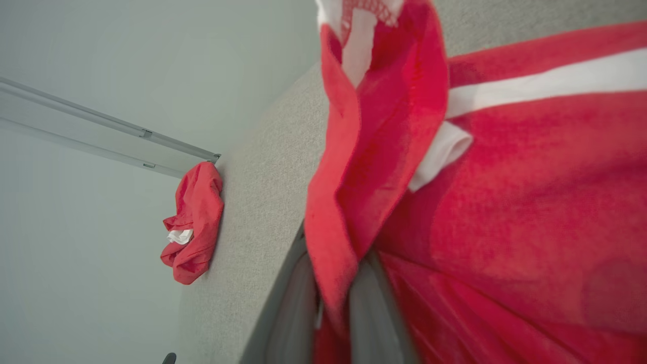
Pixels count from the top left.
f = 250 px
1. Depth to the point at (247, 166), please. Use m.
0.377 meters
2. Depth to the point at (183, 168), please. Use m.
1.023 meters
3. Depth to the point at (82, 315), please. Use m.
0.668 meters
